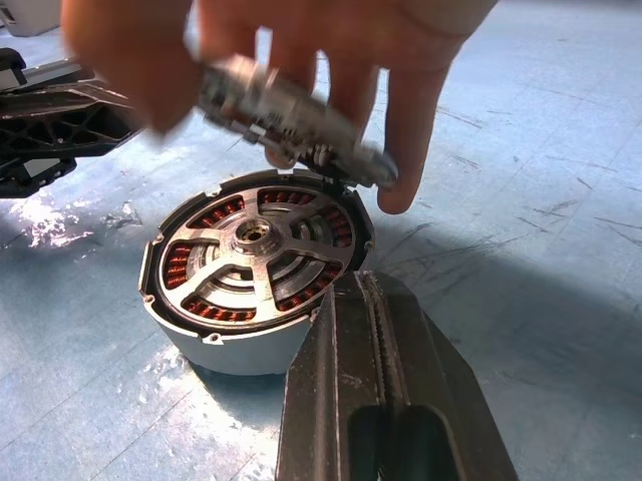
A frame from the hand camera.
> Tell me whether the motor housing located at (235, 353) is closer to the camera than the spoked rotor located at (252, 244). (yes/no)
Yes
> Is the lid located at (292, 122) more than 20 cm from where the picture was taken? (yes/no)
No
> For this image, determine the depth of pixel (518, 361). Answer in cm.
I'd say 14.0 cm.
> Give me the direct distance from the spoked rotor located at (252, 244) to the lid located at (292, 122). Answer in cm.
roughly 5.6 cm
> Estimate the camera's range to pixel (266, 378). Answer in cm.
That's 15.1 cm.
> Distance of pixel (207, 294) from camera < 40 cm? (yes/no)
Yes
